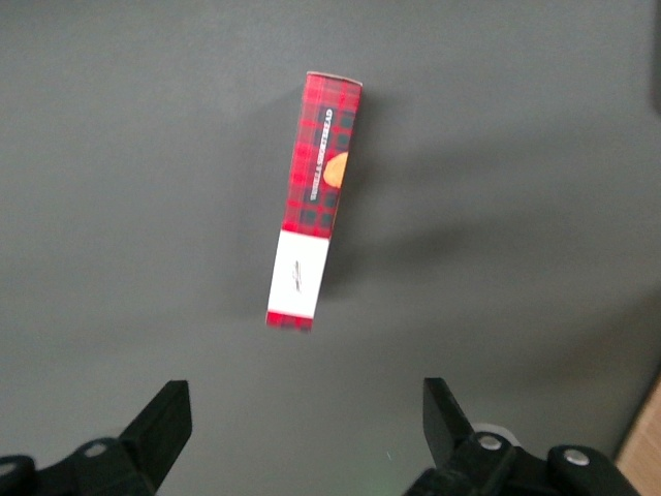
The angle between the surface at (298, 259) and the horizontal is 1 deg.
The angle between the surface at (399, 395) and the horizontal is 0 deg.
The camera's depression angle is 69 deg.
